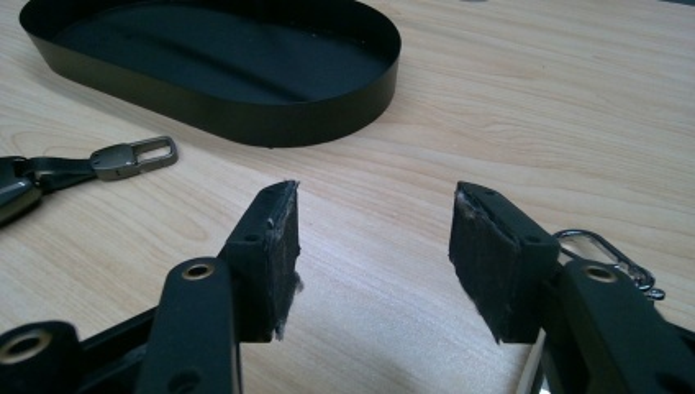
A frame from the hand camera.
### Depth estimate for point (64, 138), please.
21.2 cm

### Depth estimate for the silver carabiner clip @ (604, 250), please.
15.8 cm

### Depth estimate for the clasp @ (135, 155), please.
19.4 cm

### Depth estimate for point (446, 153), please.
20.9 cm

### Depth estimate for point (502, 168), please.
20.1 cm

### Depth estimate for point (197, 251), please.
16.2 cm

